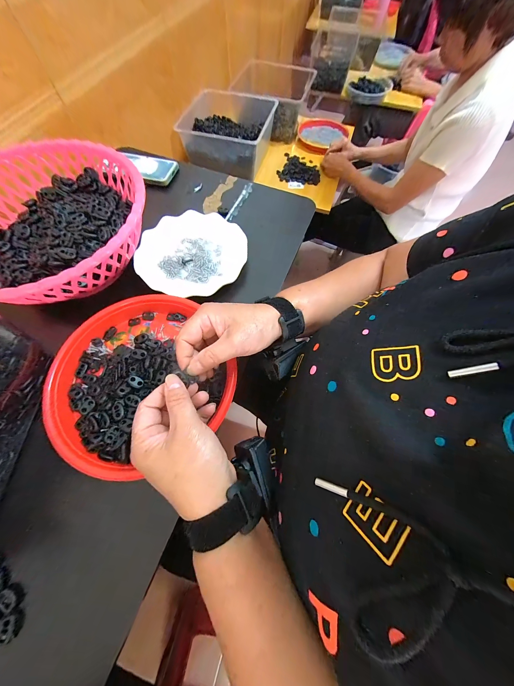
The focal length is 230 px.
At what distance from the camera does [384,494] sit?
0.15 meters

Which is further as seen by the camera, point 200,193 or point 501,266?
point 200,193

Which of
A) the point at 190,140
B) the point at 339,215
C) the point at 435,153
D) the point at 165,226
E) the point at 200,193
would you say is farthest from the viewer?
the point at 339,215

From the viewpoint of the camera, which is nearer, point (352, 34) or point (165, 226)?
point (165, 226)

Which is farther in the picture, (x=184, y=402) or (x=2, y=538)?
(x=2, y=538)

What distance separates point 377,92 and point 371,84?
4.7 cm

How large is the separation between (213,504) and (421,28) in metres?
2.75

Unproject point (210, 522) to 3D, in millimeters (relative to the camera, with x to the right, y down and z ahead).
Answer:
(-35, 135, 172)

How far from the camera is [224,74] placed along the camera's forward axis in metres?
0.95

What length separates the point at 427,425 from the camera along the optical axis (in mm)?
159

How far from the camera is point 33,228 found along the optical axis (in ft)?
1.16

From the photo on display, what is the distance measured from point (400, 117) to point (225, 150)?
106.7cm

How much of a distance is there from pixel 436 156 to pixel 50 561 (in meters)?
1.12

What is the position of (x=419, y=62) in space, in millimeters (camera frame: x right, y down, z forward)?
(839, -1451, 1168)

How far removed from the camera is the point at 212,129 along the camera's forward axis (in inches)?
32.21

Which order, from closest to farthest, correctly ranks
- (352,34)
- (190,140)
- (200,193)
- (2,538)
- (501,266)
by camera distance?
(501,266)
(2,538)
(200,193)
(190,140)
(352,34)

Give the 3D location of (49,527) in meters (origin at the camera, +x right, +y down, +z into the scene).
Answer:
(-0.255, 0.226, 0.281)

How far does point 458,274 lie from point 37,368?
18.65 inches

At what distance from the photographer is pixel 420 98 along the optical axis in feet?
3.64

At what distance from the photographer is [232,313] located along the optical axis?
0.24 metres

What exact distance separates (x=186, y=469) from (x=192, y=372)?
0.09 metres

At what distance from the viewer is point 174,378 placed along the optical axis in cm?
22.5

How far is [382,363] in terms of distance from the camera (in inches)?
7.35
